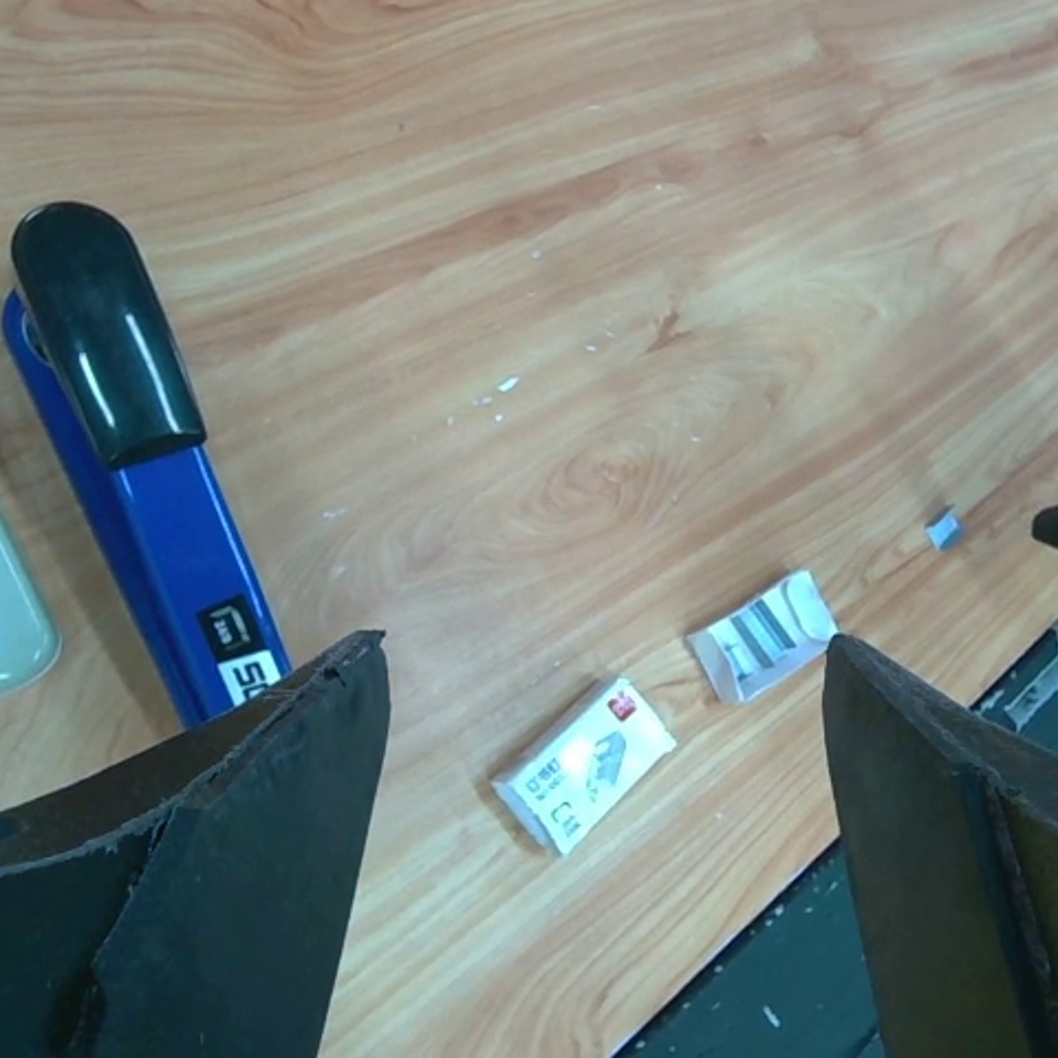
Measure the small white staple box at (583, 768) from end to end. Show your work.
Physical size ≈ 5.7 cm
Edges: (522, 824), (651, 707)
Apparent size = √((651 - 522)² + (824 - 707)²) = 174 px
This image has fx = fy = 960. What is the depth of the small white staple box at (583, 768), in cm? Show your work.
Distance = focal length · physical size / apparent size = 960 · 5.7 / 174 = 31.4 cm
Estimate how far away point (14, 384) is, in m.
0.268
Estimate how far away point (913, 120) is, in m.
0.473
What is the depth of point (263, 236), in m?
0.310
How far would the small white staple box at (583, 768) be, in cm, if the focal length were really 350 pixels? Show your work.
Distance = focal length · physical size / apparent size = 350 · 5.7 / 174 = 11.5 cm
